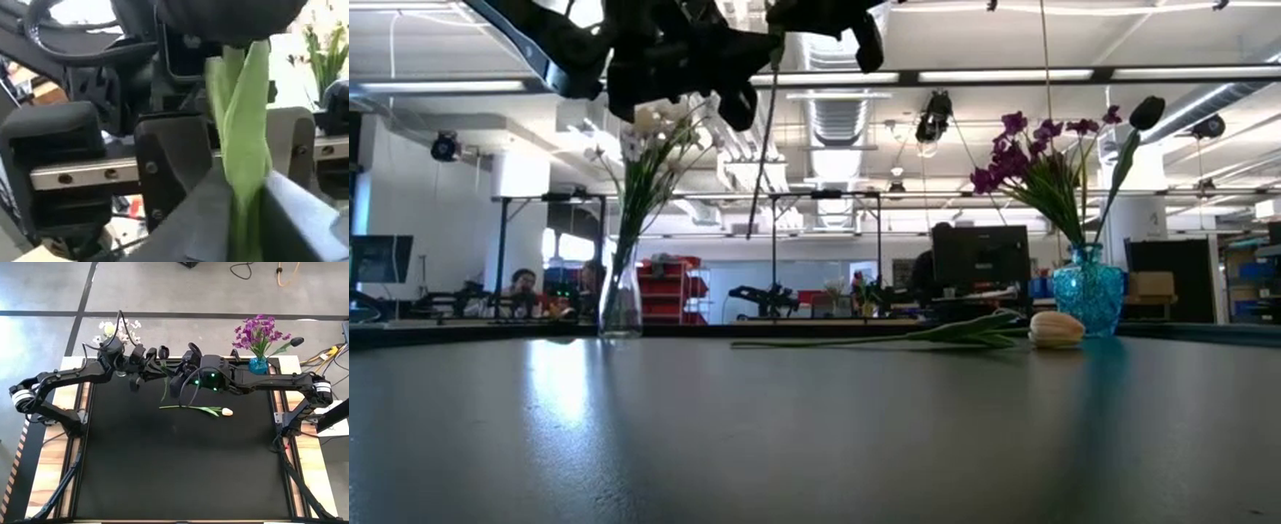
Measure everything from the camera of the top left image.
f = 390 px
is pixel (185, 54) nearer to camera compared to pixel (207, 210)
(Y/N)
N

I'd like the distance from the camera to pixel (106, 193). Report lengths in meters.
It's about 0.190 meters away.

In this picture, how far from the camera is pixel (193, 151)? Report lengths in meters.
Somewhere near 0.152 meters.

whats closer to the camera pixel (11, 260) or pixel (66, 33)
The closer one is pixel (66, 33).

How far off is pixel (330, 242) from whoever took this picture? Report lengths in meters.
Depth: 0.063 meters.

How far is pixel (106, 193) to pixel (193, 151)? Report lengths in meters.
Approximately 0.059 meters.

